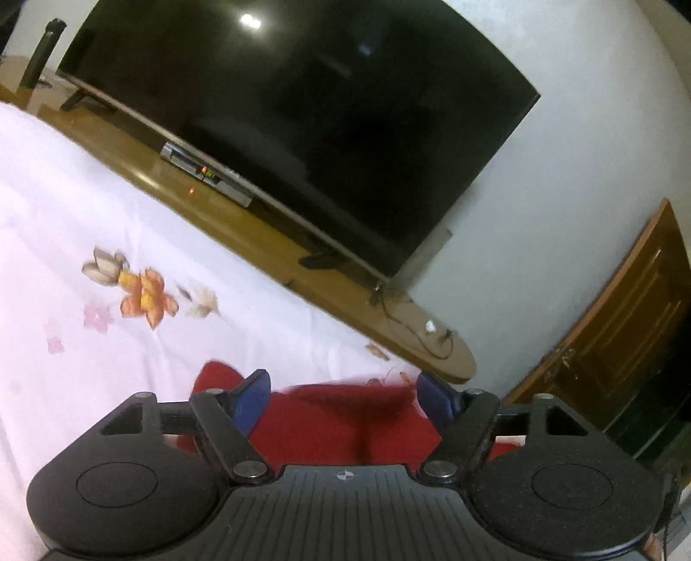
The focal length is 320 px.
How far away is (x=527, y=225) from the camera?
1071mm

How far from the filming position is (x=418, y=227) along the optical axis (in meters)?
0.78

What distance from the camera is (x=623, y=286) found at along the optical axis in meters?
1.05

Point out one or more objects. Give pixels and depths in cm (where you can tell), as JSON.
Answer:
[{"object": "white flowered bedsheet", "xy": [86, 224], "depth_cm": 17.4}, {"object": "set-top box", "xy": [207, 171], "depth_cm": 67.6}, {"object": "long wooden TV bench", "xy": [267, 232], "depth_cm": 74.0}, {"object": "large dark television", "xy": [293, 111], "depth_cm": 63.4}, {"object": "small red garment", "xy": [345, 419], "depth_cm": 21.3}, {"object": "brown wooden door", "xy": [626, 336]}]

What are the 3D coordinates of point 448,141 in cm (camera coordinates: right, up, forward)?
(24.1, 37.7, 68.6)

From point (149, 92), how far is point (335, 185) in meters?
0.54

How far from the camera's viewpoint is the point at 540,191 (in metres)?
1.01

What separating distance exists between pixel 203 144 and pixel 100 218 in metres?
0.56

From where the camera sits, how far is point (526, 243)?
3.612 feet

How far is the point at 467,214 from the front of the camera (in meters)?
1.04

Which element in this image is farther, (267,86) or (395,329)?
(395,329)

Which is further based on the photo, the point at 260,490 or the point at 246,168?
the point at 246,168

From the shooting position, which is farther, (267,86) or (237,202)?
(237,202)

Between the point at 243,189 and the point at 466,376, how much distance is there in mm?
781

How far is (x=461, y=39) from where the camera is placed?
0.56m

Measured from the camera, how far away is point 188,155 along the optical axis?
2.132ft

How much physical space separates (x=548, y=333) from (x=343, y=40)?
140.3cm

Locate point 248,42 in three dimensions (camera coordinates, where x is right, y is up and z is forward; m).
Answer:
(-0.222, 0.583, 0.542)
